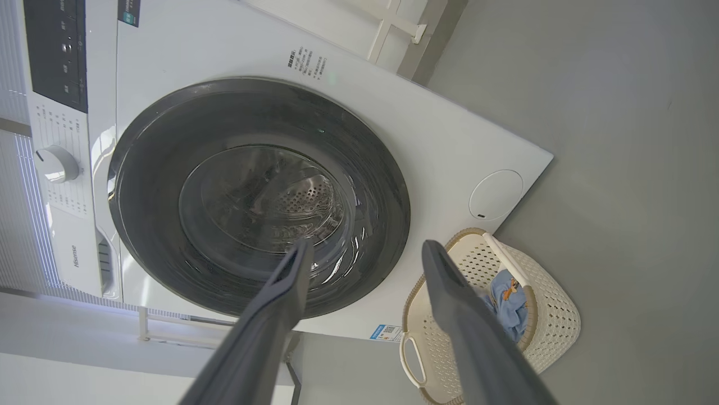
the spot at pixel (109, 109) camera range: 36 centimetres
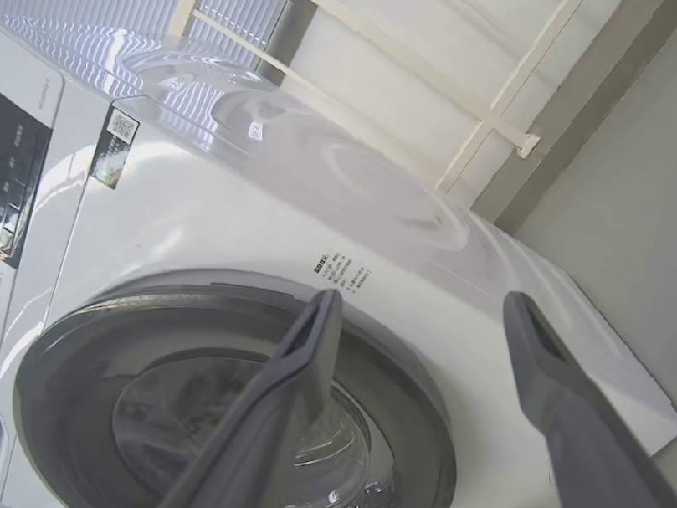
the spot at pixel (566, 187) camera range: 95 centimetres
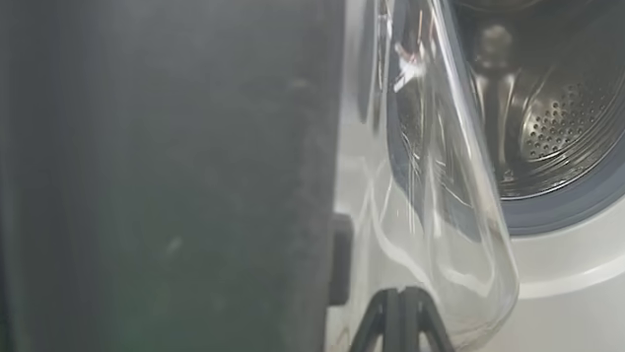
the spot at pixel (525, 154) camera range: 52 centimetres
